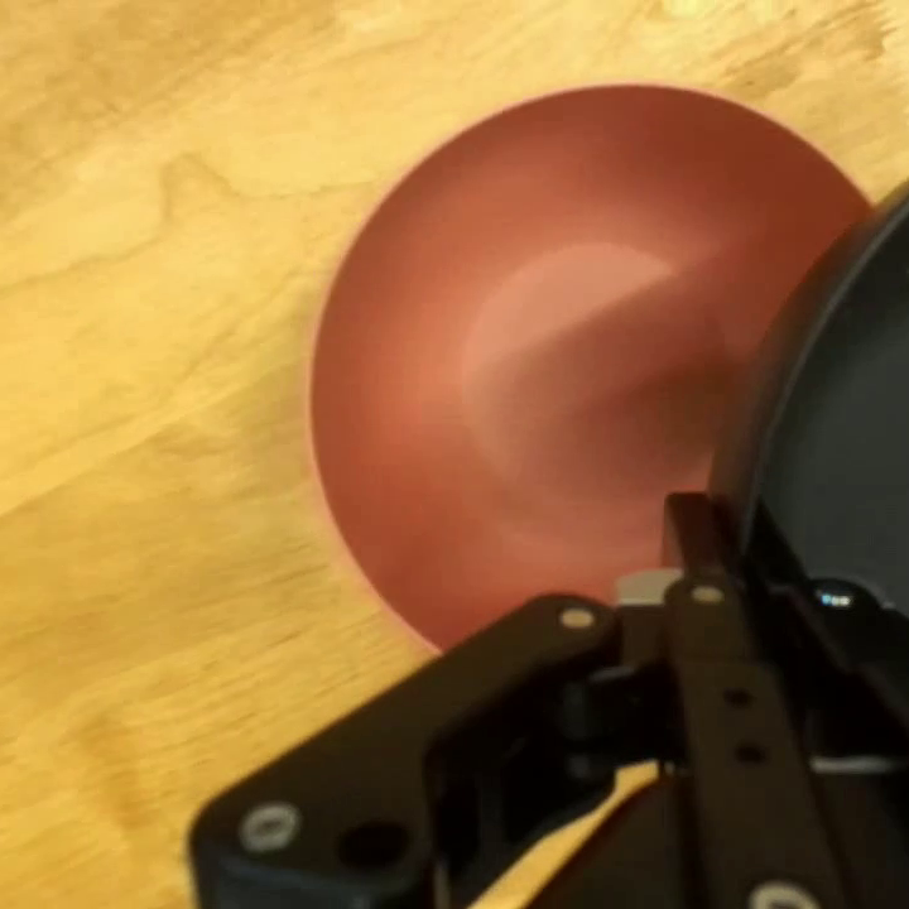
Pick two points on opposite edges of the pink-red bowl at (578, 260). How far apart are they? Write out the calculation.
Actual size ≈ 17.1 cm
Opposite edges: (386, 603), (690, 91)
Size in the image = √((690 - 386)² + (603 - 91)²) = 595 px
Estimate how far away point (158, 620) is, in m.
0.32
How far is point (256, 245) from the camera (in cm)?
29.5
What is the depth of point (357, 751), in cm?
9.5
